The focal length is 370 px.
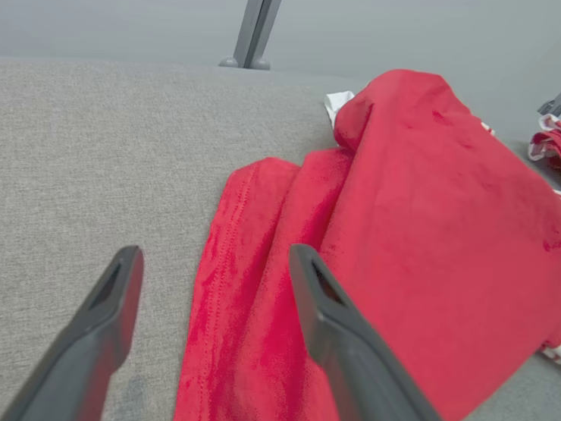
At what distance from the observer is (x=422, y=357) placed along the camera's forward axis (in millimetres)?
221

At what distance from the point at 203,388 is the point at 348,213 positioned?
12.5 centimetres

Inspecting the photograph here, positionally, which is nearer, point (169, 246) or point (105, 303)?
point (105, 303)

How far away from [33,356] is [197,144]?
0.619ft

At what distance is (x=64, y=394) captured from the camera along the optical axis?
0.187 feet

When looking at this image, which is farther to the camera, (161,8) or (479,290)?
(161,8)

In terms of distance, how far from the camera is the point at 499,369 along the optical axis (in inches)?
9.28

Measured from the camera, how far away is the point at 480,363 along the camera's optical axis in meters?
0.233

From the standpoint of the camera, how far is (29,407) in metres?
0.053

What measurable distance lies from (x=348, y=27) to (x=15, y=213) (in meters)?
0.728

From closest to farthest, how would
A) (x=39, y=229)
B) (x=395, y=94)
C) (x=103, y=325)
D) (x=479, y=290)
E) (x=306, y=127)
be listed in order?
(x=103, y=325), (x=39, y=229), (x=479, y=290), (x=395, y=94), (x=306, y=127)

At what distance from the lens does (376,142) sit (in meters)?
0.267

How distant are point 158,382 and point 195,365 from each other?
19mm

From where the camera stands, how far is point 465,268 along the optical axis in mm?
267

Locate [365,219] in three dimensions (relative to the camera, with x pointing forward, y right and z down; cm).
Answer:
(23.2, 5.0, 0.6)

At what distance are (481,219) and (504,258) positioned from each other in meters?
0.031

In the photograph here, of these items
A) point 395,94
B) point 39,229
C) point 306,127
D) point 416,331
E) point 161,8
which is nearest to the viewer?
point 39,229

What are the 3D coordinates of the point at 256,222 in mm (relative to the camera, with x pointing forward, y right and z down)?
(237, -16, 8)

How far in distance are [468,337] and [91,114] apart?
0.308 meters

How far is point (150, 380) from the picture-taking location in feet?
0.548

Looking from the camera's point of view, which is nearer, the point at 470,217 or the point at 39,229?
the point at 39,229

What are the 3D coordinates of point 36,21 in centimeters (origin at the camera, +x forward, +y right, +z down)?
(51.1, -36.0, -28.3)

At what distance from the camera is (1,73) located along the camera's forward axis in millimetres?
288
